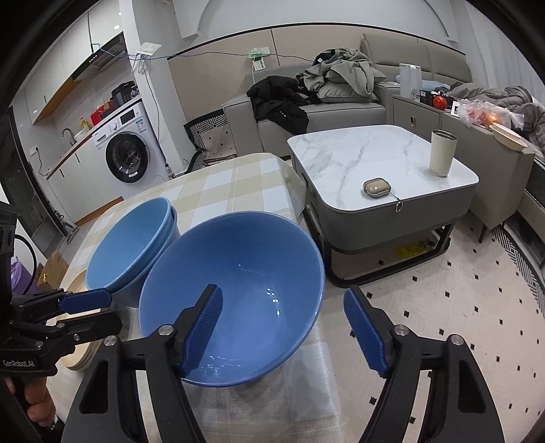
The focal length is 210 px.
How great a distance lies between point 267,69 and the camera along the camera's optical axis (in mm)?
1589

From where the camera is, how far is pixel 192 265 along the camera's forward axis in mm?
215

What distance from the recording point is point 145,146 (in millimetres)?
1462

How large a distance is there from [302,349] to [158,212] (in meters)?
0.271

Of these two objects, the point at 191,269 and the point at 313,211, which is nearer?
the point at 191,269

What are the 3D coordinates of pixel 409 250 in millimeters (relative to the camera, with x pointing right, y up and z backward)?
(549, -74, -777)

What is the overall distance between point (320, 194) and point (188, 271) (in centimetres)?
42.0

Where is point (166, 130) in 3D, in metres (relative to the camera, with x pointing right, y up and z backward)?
(-1.037, 0.920, -1.488)

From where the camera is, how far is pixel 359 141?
2.594ft

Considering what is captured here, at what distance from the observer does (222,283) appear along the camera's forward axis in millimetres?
221

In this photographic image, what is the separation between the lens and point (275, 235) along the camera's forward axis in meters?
0.215

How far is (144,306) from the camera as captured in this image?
0.151 metres

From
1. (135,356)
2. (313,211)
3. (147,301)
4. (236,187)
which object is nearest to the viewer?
(135,356)

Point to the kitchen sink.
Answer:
[73,136]

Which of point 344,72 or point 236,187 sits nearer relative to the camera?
point 236,187

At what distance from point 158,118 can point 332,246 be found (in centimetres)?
180.3

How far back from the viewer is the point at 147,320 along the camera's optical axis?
14.3cm

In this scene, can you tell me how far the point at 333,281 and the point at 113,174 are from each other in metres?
2.171
